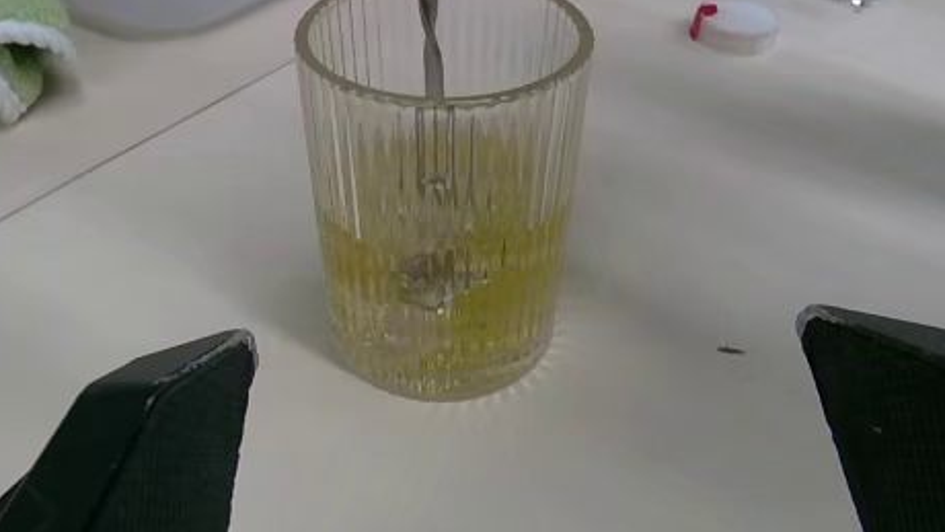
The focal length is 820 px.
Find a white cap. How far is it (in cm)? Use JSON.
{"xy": [734, 25], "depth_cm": 37.4}
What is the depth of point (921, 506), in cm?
7.7
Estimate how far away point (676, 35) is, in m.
0.387
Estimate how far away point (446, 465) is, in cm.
20.8
